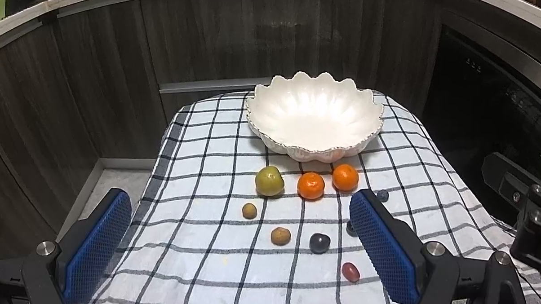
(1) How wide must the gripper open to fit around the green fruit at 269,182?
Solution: 4.3 cm.
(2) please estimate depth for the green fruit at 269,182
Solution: 42.3 cm.
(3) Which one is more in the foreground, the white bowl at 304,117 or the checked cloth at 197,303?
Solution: The checked cloth.
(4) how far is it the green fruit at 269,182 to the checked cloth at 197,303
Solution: 21.5 cm.
